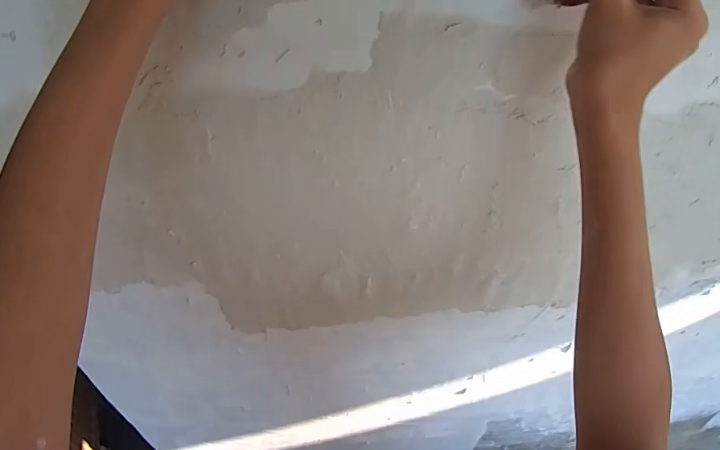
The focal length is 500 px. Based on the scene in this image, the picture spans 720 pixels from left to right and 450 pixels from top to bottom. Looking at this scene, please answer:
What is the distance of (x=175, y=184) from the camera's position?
0.409 m

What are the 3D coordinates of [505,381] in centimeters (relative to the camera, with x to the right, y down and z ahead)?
(21.0, 23.7, 69.1)

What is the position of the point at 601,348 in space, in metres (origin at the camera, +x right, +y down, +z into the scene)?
(0.148, 0.079, 0.276)

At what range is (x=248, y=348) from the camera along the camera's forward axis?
0.608 m

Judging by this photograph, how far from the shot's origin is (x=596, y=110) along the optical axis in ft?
0.791

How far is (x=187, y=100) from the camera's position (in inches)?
13.81

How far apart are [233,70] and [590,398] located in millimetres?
334

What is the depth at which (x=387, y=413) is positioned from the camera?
0.760 metres

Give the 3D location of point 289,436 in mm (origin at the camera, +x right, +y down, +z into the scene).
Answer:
(-141, 384, 843)

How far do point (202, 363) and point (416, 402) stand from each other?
32.8 cm

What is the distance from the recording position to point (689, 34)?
0.700 ft

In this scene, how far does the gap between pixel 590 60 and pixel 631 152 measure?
5.6 centimetres

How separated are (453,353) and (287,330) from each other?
0.216 meters

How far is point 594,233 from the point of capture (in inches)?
10.72

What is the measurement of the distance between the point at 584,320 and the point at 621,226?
7.4 centimetres

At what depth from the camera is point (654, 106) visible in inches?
13.67

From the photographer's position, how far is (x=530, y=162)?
0.390m
